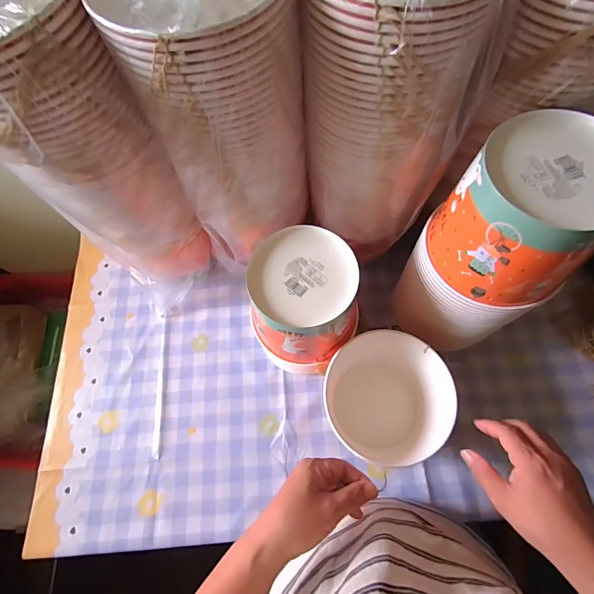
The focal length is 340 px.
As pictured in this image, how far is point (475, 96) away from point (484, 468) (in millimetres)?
356

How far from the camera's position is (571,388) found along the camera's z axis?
551 millimetres

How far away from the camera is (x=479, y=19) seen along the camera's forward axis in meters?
0.249

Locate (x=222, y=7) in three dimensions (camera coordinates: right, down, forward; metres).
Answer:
(-0.054, -0.210, 0.249)

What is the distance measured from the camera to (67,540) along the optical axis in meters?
0.509

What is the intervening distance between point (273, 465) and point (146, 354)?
29.5 cm

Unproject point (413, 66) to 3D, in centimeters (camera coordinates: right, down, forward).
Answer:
(9.2, -18.3, 27.0)

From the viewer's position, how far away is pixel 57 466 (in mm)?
560

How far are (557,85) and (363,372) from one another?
41.8 centimetres

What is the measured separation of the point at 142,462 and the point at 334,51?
23.64 inches

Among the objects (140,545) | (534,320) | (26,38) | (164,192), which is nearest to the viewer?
(26,38)

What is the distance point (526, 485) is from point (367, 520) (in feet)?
0.540

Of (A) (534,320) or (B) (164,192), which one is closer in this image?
(B) (164,192)

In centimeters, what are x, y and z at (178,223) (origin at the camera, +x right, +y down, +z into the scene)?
(-17.3, -10.8, 50.6)

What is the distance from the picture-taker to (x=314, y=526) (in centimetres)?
31.3

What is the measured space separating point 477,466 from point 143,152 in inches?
19.42

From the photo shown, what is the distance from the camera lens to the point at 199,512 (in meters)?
0.515

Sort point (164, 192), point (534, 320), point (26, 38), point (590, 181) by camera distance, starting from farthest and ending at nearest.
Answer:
point (534, 320) → point (164, 192) → point (590, 181) → point (26, 38)

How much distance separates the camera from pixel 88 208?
401 mm

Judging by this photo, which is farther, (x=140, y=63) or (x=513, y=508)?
(x=513, y=508)

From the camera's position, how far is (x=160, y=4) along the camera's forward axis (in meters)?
0.248

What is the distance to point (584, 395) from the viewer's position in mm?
546
